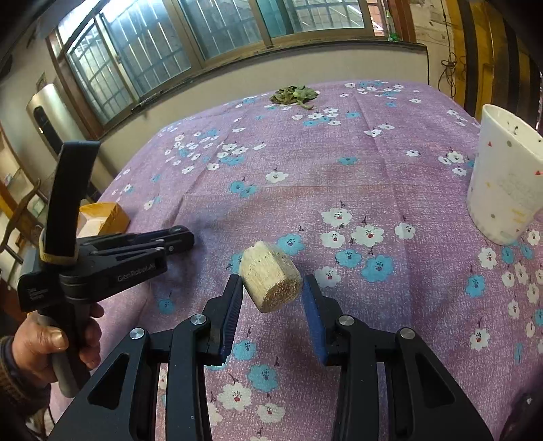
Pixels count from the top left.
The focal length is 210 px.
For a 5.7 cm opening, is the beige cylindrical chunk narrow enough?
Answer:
Yes.
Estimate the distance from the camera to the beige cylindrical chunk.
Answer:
Approximately 10.5 cm.
